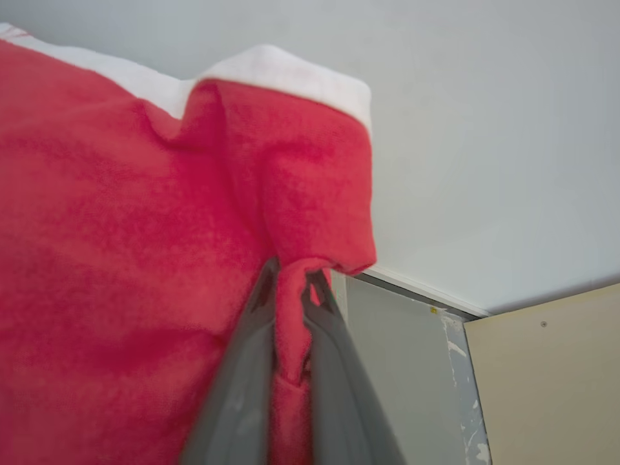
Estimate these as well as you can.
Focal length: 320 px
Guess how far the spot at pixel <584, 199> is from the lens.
Approximately 470 millimetres.

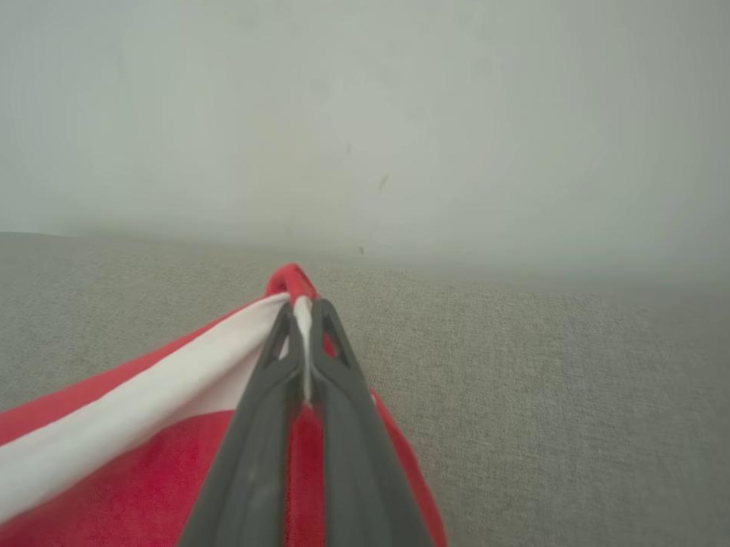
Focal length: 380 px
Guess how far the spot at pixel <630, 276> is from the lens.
Approximately 385 millimetres.

